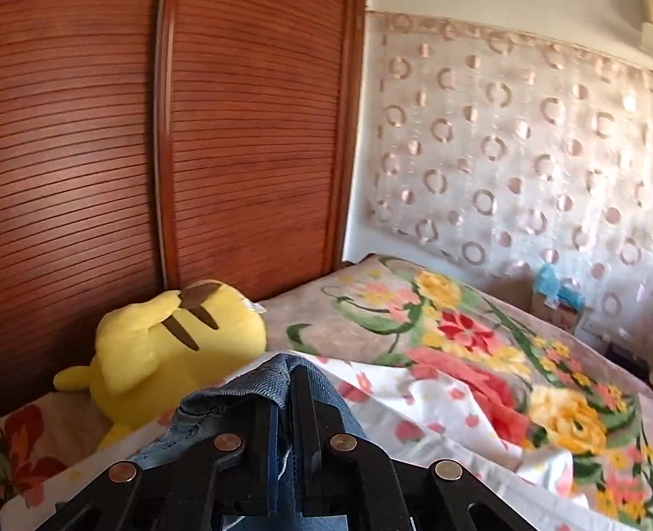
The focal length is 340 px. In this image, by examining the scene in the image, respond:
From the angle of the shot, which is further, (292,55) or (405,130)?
(405,130)

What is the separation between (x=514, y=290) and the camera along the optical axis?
1.93 meters

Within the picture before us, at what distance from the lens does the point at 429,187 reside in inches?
83.20

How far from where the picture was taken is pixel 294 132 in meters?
0.99

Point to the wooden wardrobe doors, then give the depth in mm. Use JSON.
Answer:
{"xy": [65, 162], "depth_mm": 486}

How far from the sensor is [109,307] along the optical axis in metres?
0.66

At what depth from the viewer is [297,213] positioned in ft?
3.65

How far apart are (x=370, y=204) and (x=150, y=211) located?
74.25 inches

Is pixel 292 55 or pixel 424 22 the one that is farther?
pixel 424 22

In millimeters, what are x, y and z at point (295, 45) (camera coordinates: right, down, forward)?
(-65, -642, 863)

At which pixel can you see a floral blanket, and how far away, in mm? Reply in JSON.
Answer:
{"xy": [478, 344], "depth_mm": 1044}

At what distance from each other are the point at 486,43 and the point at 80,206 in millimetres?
2125

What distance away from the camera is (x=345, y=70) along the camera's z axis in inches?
42.32

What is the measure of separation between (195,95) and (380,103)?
1.72 metres

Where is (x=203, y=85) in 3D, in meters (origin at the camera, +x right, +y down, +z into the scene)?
(-0.264, -0.418, 0.681)

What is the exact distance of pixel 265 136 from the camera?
35.41 inches

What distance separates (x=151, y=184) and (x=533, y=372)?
120.1 centimetres

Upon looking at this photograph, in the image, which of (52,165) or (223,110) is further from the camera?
(223,110)

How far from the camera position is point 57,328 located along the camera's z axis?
0.55 metres
